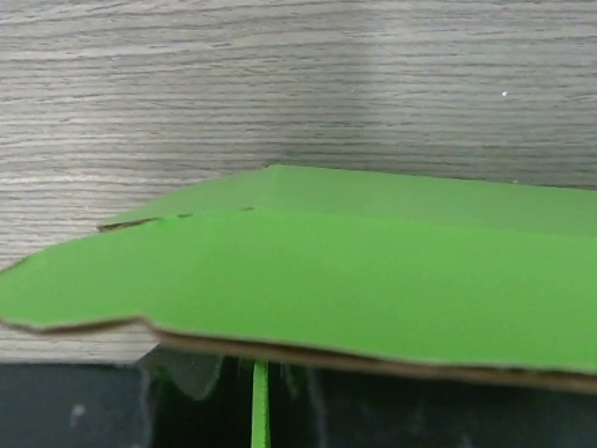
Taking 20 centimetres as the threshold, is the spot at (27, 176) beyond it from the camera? No
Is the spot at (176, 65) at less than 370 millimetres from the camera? Yes
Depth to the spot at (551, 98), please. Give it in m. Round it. That's 0.15 metres.
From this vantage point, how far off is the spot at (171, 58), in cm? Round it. 15 centimetres from the camera.
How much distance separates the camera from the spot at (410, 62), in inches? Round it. The spot at (410, 62) sits about 6 inches away.
